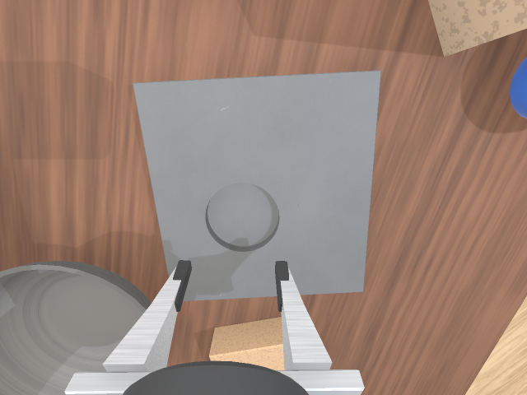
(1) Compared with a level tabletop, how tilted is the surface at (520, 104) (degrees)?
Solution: roughly 74°
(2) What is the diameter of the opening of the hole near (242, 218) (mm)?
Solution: roughly 47 millimeters
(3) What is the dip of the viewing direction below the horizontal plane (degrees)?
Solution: roughly 73°
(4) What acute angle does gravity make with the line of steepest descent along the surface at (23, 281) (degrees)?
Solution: roughly 42°
